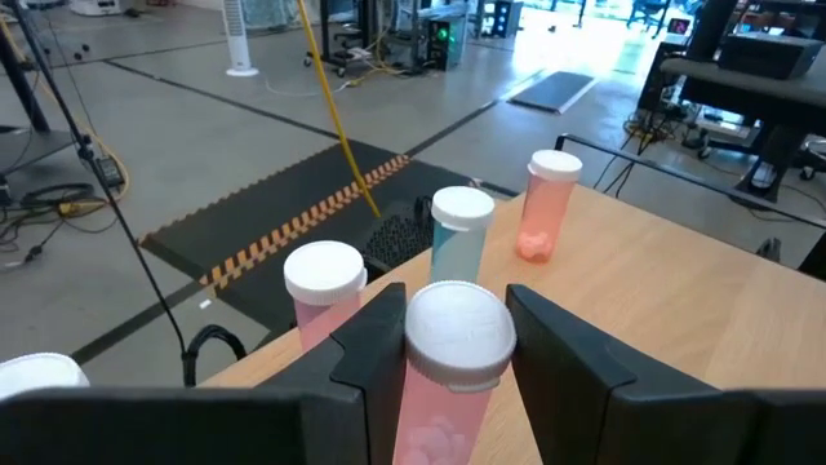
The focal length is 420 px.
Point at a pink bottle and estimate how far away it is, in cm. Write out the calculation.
Location: (323, 291)
Endpoints: (293, 300), (367, 281)
Apparent size = sqrt((367 - 293)^2 + (300 - 281)^2) = 76 px
Real size: about 2.5 cm
Distance = focal length * real size / apparent size = 420 * 2.5 / 76 = 13.8 cm
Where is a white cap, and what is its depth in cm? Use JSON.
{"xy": [458, 332], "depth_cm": 9.1}
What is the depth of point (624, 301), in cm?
22.3
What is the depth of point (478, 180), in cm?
241.7
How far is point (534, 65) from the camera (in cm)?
457.3
